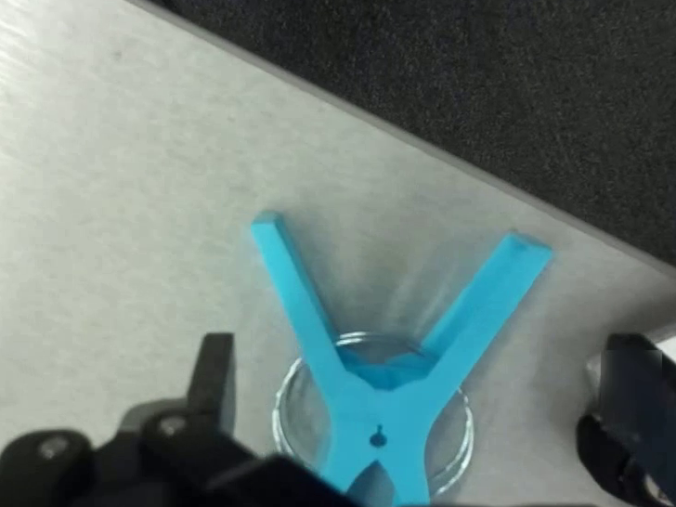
- Which of these is closer to the viewer: the spot at pixel [110, 167] or the spot at pixel [28, 484]?
= spot at pixel [28, 484]
- How far off is the spot at pixel [110, 167] from the blue peg at [378, 410] (cm)?
= 10.5
- In this picture, how far from the camera is the spot at pixel [424, 281] (cm)?
= 20.7
- What's the camera's distance to the blue peg at [378, 410] (cm)?
= 19.0
- Estimate depth: the spot at pixel [8, 24]. (Unit: cm)
= 18.9
- Is the spot at pixel [255, 289] less than 27 centimetres out from the lens?
= Yep
